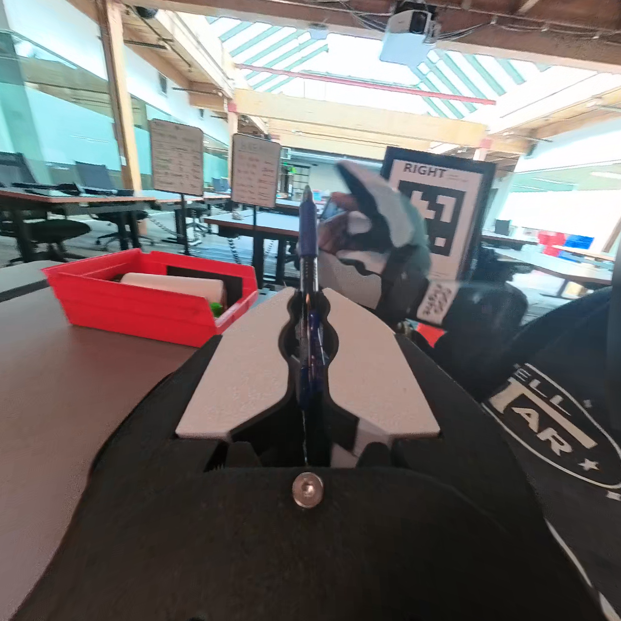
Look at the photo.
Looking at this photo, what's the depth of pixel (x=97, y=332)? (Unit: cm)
45.8 centimetres
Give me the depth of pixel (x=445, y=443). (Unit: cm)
6.1 centimetres
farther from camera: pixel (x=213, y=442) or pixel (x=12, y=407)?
Pixel (x=12, y=407)
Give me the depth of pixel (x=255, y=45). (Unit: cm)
496.0 centimetres
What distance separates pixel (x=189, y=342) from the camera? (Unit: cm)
44.5 centimetres
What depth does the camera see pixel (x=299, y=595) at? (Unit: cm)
3.8 centimetres
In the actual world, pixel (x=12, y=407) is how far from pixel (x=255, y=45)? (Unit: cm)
698.7 centimetres
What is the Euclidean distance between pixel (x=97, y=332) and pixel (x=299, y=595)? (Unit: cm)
56.2 centimetres
